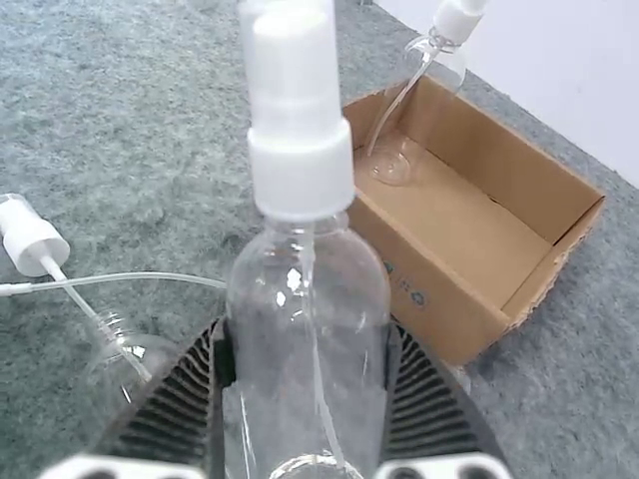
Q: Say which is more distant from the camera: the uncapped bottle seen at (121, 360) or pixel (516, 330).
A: pixel (516, 330)
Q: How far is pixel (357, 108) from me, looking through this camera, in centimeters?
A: roughly 31.6 cm
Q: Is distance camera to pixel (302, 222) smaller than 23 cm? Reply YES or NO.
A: YES
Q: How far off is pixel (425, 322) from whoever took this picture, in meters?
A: roughly 0.245 m
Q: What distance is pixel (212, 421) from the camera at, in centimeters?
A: roughly 9.6 cm
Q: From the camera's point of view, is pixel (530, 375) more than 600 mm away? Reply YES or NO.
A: NO
